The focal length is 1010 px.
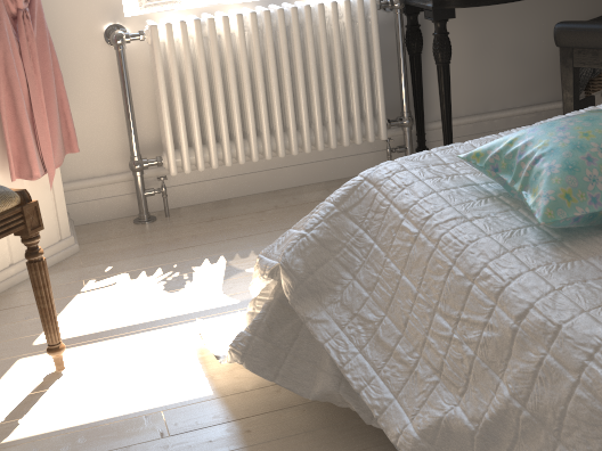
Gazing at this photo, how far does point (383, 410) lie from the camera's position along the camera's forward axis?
1669 mm

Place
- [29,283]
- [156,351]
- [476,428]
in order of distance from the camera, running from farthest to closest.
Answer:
[29,283] → [156,351] → [476,428]

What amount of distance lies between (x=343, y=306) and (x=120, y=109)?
1791 millimetres

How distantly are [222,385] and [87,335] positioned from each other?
51 cm

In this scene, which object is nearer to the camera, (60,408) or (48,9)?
(60,408)

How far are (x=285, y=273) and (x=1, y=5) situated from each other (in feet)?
4.44

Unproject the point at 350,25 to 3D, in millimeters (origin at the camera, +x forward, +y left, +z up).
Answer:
(3429, -171, 691)

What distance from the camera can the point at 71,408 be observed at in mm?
2284

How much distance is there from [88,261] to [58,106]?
1.61 ft

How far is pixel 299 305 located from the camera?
198 cm

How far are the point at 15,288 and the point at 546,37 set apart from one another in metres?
2.16

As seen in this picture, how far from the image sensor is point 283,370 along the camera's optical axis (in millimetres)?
2059

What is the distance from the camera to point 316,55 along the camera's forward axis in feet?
11.5

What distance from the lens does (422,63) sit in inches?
146

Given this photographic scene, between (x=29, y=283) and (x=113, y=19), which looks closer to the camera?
(x=29, y=283)

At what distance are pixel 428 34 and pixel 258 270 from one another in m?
1.74

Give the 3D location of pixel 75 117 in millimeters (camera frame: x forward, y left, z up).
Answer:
(3434, 765, 368)

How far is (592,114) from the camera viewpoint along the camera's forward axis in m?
1.72

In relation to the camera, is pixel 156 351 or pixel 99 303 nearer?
pixel 156 351

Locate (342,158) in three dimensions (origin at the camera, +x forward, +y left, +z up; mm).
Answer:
(3725, -155, 248)

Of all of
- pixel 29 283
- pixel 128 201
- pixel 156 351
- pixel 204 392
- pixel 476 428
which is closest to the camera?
pixel 476 428

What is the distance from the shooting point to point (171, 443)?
2095 mm

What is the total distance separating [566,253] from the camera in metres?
1.50
